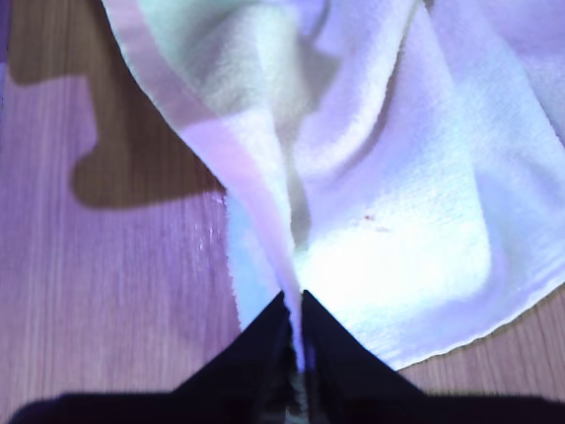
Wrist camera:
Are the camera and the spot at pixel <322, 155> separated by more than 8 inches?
No
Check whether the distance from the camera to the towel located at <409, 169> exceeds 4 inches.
Yes
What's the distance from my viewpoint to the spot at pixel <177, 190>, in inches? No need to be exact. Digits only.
7
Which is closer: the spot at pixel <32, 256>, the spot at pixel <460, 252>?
spot at pixel <460, 252>
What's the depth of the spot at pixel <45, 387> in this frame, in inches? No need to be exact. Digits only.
6
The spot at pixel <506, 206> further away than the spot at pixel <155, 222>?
No
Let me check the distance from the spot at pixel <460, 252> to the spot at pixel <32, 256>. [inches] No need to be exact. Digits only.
6
